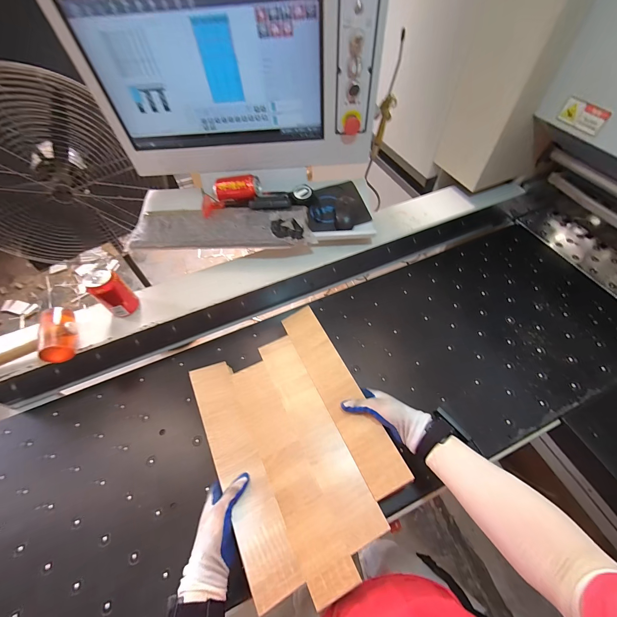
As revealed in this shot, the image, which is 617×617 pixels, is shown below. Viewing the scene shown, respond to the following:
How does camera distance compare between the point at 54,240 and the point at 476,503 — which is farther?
the point at 54,240

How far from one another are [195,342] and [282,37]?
0.71 metres

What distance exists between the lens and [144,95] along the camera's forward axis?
0.65 metres

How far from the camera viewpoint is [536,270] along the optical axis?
0.84 m

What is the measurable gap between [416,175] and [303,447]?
93.0cm

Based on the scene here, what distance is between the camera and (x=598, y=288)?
31.20 inches

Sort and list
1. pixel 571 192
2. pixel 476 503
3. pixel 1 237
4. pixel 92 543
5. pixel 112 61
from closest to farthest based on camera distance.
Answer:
pixel 476 503
pixel 92 543
pixel 112 61
pixel 571 192
pixel 1 237

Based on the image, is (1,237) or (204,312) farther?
(1,237)

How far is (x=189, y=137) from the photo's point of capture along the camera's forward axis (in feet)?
2.39

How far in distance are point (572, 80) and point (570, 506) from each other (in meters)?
1.57

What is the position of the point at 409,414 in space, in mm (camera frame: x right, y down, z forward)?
(174, 183, 500)

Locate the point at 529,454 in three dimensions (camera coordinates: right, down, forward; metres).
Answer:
(1.008, 0.664, 1.321)

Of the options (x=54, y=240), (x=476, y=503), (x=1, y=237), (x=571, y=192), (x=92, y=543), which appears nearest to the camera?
(x=476, y=503)

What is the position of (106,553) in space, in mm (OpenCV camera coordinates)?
(-371, 448, 531)

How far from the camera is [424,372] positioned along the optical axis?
0.70 meters

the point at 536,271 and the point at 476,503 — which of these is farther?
the point at 536,271

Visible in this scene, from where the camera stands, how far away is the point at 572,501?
121.9 centimetres

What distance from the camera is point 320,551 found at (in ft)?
1.48

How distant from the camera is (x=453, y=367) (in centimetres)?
69.7

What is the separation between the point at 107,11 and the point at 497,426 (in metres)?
1.13

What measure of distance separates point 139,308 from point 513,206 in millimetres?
1196

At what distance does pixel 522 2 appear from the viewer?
58.3 cm

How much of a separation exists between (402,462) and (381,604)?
18.6 centimetres
